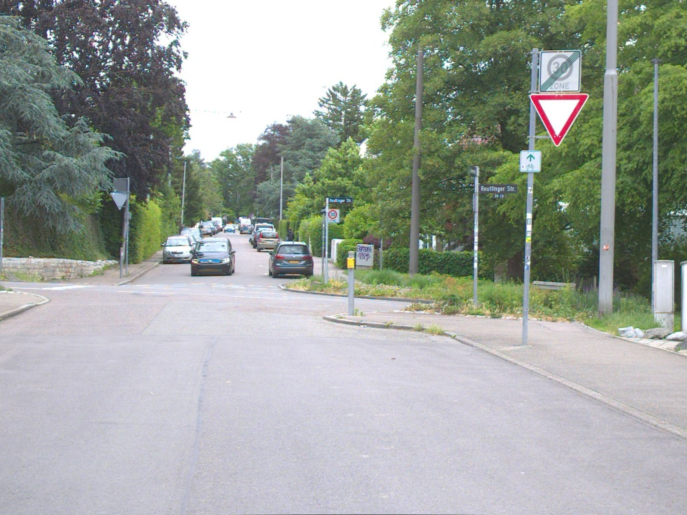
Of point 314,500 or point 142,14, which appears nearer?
point 314,500

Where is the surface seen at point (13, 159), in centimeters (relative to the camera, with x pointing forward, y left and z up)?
(5381, 1208, 354)

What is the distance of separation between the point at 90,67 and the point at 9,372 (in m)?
56.9

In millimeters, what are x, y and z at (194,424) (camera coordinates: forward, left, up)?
(11771, 1191, -1325)

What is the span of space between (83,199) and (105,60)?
32.1ft

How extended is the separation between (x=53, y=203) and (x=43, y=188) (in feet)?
7.92

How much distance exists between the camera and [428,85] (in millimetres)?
56981

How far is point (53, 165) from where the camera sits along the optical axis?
57077mm

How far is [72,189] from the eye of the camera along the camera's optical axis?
58.7 metres

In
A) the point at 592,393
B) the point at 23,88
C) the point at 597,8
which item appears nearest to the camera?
the point at 592,393

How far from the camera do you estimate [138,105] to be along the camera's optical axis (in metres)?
71.6

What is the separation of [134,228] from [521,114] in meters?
27.1

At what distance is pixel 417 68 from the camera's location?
6074 centimetres

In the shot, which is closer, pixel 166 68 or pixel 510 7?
pixel 510 7

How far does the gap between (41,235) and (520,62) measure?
19.7 m

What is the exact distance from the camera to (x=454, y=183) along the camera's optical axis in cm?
5765

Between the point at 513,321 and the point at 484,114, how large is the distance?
29881 millimetres

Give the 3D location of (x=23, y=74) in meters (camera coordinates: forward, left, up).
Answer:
(53.96, 11.73, 6.67)

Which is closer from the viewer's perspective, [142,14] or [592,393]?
[592,393]

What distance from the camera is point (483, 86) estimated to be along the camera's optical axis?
57849 millimetres

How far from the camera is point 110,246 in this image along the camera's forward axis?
74.8 m

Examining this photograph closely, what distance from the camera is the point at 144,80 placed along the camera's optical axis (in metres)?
77.1

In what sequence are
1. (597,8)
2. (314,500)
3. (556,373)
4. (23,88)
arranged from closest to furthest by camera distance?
(314,500) < (556,373) < (597,8) < (23,88)
